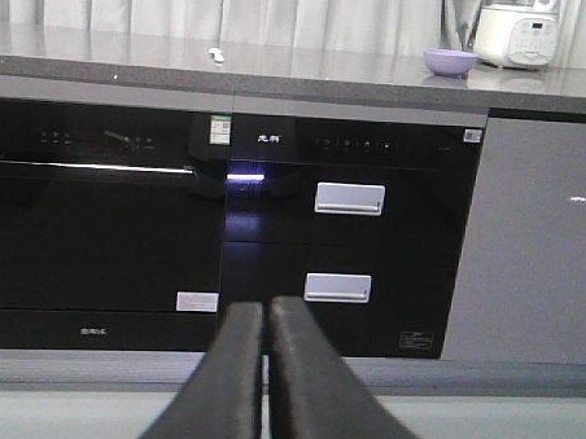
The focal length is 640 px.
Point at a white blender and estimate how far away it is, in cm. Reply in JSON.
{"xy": [520, 1], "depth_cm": 190.2}
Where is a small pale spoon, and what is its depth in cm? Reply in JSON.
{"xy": [214, 55], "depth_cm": 157.2}
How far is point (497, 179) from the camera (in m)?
1.52
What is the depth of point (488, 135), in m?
1.49
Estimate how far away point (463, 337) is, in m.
1.67
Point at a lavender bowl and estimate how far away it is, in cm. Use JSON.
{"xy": [450, 60], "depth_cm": 155.9}
